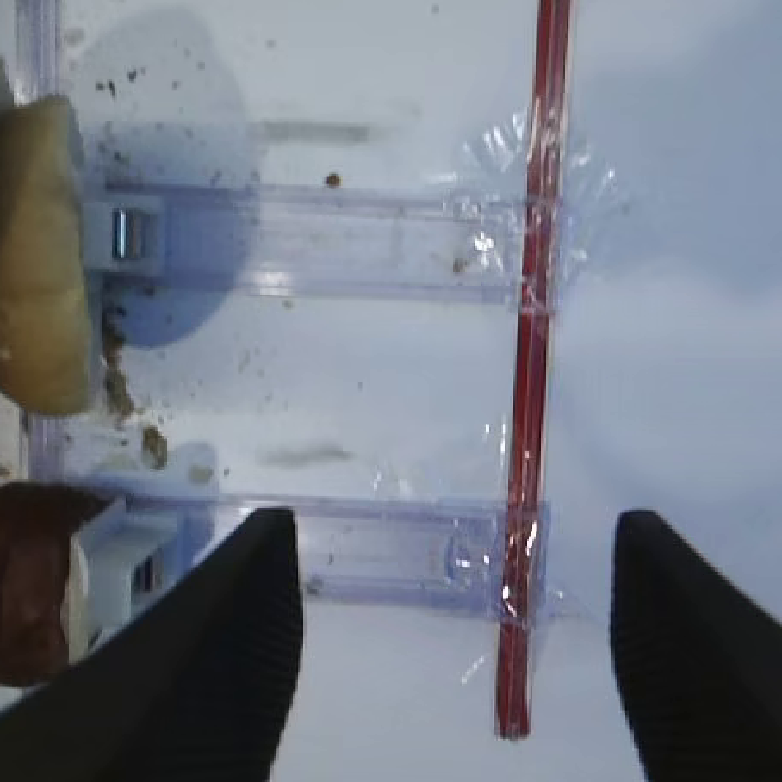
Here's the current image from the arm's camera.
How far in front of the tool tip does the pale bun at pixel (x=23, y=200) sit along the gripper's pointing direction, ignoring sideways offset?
It's 0.096 m.
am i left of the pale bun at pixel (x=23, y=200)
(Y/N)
N
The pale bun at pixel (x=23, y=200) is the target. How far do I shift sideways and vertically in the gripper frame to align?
Shift 0.099 m to the left and 0.033 m up.
